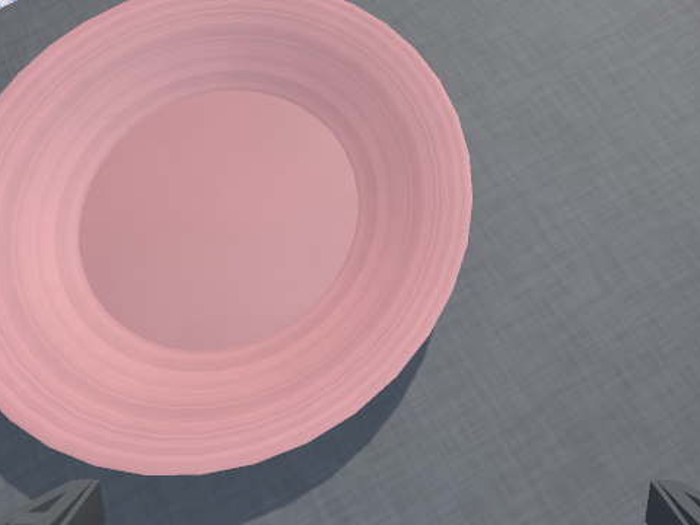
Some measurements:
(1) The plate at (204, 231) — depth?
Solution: 0.245 m
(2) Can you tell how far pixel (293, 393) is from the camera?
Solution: 0.206 m
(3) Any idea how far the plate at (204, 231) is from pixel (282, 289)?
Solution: 0.044 m
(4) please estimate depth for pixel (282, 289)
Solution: 0.233 m
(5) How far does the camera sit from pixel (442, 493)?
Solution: 0.205 m
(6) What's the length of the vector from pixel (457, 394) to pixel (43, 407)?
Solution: 0.152 m
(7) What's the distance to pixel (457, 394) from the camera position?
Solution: 0.216 m
